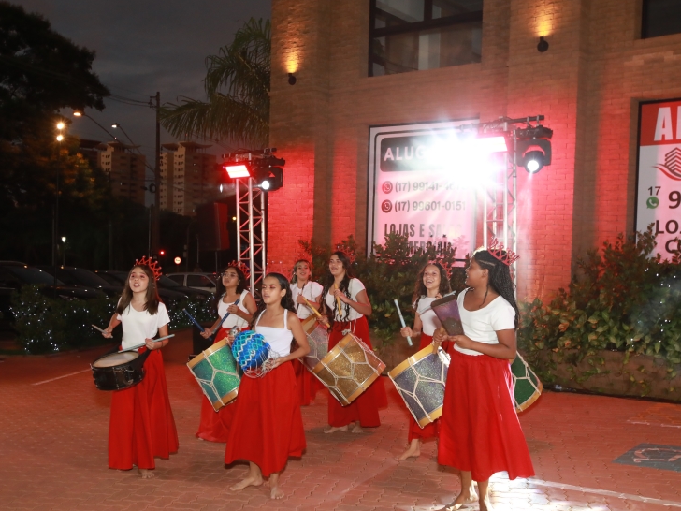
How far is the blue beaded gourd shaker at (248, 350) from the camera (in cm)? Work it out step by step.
Opposite edges: (246, 330), (246, 370)
True span ≈ 30.3 cm
Span in the image = 370 − 330 = 40 px
Focal length ≈ 810 px
Depth = focal length × true span ÷ span in the image = 810 × 30.3 ÷ 40 = 613.6 cm
